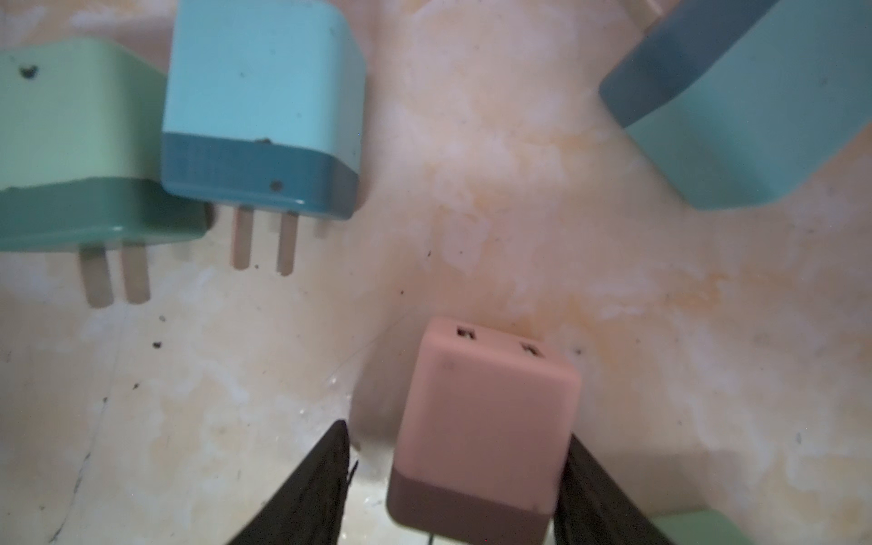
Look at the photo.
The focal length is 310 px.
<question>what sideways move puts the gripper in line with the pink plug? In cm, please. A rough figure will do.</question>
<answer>Roughly 1 cm right for the pink plug.</answer>
